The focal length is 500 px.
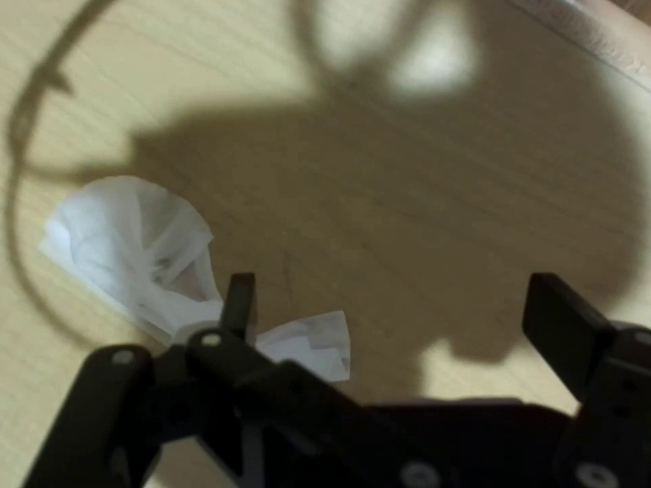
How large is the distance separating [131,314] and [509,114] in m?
0.196

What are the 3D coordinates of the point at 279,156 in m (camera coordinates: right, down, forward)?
(-0.021, -0.039, 0.224)

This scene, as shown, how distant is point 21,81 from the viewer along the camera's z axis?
0.226 m

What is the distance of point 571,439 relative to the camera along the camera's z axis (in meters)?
0.078

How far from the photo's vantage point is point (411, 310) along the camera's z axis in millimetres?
233

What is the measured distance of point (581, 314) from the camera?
13.4 cm

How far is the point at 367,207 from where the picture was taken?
8.88 inches

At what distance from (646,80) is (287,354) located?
7.55 inches

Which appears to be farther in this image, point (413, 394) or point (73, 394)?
point (413, 394)

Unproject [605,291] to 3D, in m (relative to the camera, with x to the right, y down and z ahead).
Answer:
(0.123, 0.021, 0.225)

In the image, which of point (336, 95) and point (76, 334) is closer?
point (336, 95)

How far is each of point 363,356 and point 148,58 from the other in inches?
6.67

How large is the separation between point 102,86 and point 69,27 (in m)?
0.030

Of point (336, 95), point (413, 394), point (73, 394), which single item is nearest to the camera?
point (73, 394)

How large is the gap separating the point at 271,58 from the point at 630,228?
17.1cm

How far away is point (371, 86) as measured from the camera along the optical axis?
0.216m

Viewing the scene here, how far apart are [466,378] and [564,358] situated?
0.101m

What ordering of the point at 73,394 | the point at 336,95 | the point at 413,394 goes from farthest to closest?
the point at 413,394 → the point at 336,95 → the point at 73,394

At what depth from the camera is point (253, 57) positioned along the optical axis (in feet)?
0.714

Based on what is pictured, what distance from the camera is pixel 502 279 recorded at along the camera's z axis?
0.746ft

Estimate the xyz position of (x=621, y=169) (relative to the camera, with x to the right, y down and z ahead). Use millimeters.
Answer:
(124, -31, 216)

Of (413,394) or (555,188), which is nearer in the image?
(555,188)

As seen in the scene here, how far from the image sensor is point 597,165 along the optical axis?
0.709 feet
